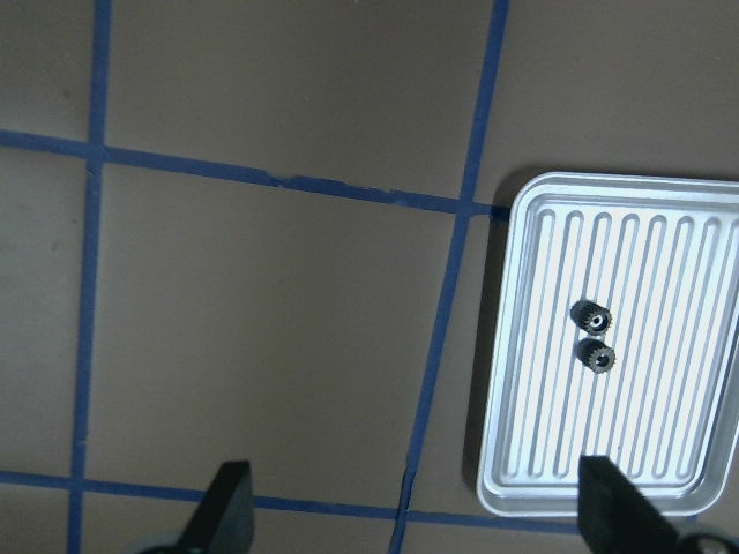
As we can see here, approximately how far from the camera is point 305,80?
337 millimetres

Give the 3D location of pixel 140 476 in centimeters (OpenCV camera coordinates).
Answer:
(-17.0, 14.7, 39.5)

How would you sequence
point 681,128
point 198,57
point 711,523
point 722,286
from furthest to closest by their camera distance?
point 711,523
point 722,286
point 681,128
point 198,57

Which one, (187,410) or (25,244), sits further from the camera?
(187,410)

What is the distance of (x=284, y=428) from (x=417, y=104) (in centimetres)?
24.6

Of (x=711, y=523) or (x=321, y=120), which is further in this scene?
(x=711, y=523)

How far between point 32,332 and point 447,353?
0.286m

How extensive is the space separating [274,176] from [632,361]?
11.48 inches

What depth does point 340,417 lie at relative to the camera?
0.394 metres

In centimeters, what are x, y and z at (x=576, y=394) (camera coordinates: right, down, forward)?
(15.3, 8.8, 40.2)

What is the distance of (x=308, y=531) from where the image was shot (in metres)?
0.416

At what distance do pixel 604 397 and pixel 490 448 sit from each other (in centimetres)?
9.4

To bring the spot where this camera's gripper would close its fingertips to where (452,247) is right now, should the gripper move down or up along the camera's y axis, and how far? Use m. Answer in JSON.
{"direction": "up", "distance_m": 0.078}

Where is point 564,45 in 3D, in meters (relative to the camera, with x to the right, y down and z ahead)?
(0.123, -0.148, 0.343)

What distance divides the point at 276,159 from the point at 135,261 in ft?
0.380

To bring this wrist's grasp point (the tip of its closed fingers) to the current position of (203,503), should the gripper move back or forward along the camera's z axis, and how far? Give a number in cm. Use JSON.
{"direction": "back", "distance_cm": 3.8}

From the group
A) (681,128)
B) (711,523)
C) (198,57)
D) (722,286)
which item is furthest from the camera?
(711,523)

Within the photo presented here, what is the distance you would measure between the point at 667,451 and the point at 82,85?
1.611ft

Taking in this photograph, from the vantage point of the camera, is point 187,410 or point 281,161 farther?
point 187,410

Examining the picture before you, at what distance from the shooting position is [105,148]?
13.32 inches

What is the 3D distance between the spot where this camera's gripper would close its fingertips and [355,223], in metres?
0.223

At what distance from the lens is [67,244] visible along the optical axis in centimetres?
35.1

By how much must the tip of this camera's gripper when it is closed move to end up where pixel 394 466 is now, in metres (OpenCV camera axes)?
(0.005, 0.086, 0.247)

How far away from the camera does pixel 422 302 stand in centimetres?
37.7

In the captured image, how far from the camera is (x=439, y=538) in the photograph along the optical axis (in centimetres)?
42.6

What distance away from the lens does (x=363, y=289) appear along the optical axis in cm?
37.2

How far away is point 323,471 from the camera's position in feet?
1.325
